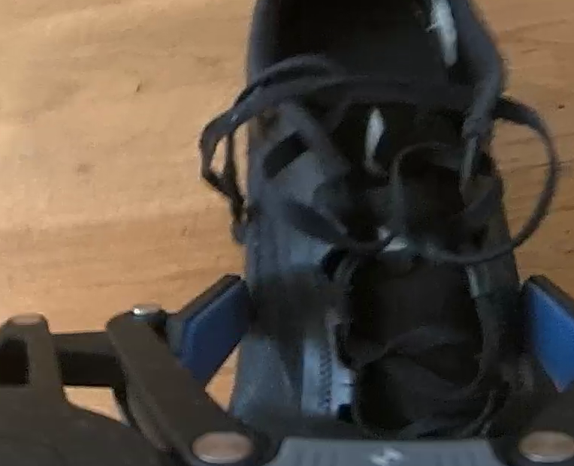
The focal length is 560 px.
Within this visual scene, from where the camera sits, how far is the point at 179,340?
11.1cm

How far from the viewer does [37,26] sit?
275 millimetres

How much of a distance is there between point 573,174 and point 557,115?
0.030 metres

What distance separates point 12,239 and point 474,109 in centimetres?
19.7

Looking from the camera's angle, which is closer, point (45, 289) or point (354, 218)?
point (354, 218)

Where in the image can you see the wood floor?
(10, 81)

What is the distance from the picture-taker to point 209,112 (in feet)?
0.782

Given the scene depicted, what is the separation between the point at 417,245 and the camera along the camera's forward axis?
12.8cm

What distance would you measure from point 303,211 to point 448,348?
1.92 inches

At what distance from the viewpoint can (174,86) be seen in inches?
9.68

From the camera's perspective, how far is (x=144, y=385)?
8.1 cm

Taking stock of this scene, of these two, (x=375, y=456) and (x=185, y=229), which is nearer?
(x=375, y=456)

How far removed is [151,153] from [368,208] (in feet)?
0.426

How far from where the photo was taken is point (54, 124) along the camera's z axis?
9.70 inches

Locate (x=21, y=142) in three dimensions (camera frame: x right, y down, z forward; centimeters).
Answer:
(-13.0, -3.8, 24.5)

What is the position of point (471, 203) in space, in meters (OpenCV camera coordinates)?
(0.046, -0.007, 0.134)

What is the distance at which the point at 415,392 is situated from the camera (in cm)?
12.9

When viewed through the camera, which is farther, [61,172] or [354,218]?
[61,172]
